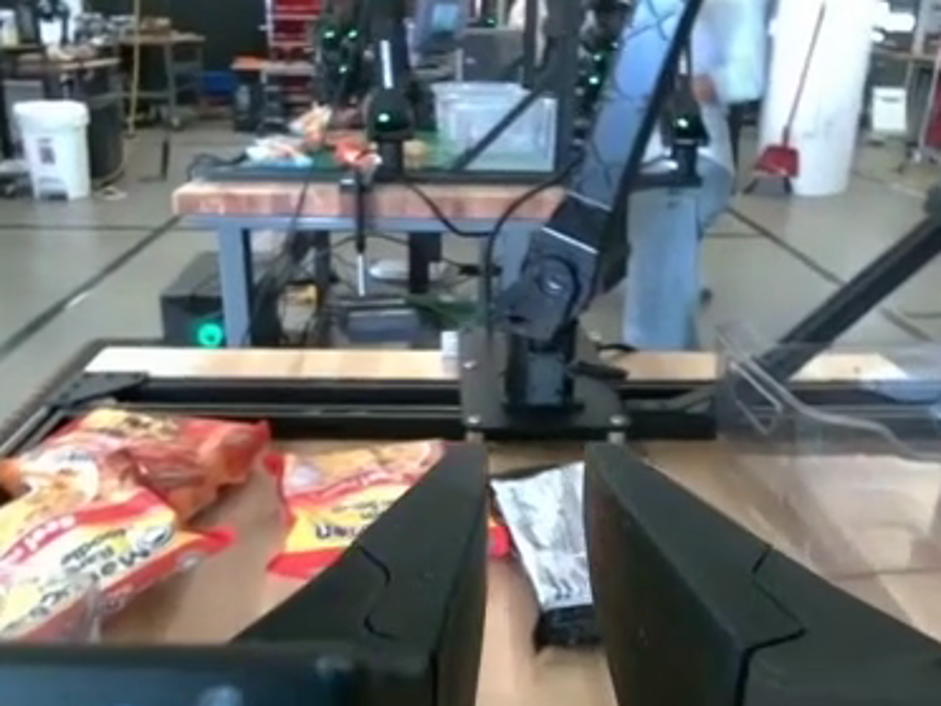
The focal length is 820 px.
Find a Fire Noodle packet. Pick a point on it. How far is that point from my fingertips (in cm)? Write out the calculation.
Where the fingertips would meet: pixel (547, 484), depth ~ 11.0 cm
Fire Noodle packet: pixel (188, 456), depth ~ 52.9 cm
Ahead = object depth - fingertip depth = 52.9 - 11.0 = 41.9 cm
Right of the fingertips ~ -19.3 cm
Down from the fingertips ~ 5.6 cm
Straight-line distance = sqrt(ahead**2 + right**2 + down**2) = sqrt(41.9**2 + (-19.3)**2 + 5.6**2) = 46.5 cm
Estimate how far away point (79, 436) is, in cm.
54.4
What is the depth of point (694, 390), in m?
0.679
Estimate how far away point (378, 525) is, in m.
0.079
